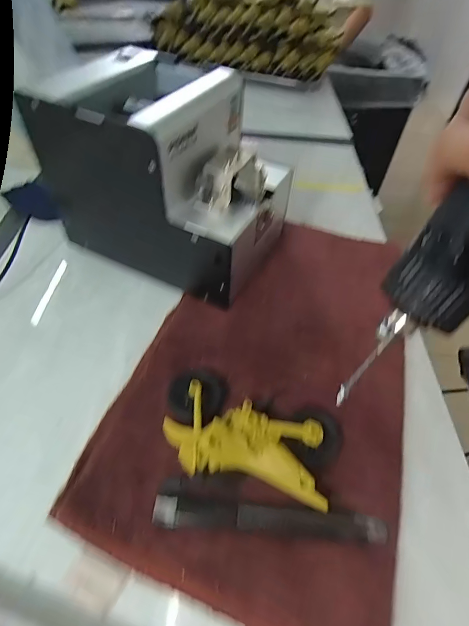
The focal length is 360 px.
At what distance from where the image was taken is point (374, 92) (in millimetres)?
1200

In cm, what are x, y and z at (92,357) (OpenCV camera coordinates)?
(-11.5, 3.6, 28.9)

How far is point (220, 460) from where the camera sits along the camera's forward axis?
22.0 cm

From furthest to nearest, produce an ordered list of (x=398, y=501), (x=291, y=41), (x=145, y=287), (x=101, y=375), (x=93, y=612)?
(x=291, y=41) → (x=145, y=287) → (x=101, y=375) → (x=398, y=501) → (x=93, y=612)

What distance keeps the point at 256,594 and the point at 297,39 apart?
0.779m

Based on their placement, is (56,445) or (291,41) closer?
(56,445)

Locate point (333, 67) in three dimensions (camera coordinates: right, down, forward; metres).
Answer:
(0.299, -0.737, 1.074)

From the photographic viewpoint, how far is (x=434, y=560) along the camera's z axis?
0.211 meters

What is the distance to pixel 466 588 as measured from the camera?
0.670 ft

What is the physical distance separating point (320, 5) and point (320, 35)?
0.806 m

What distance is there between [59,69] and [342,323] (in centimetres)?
49.6

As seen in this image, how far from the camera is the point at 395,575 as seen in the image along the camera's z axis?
7.97 inches

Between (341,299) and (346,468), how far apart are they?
0.494ft

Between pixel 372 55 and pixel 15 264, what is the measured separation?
1592mm

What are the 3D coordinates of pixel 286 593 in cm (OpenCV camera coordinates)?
(2.8, 15.0, 19.1)

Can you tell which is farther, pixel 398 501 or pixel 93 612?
pixel 398 501

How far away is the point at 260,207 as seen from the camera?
0.291 m

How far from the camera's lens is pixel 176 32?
66.3 centimetres

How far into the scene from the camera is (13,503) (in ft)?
0.700

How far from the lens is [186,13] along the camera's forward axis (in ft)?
2.095

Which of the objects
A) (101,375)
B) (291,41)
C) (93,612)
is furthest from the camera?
(291,41)

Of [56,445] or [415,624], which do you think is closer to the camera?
[415,624]

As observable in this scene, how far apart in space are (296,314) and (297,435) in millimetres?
110
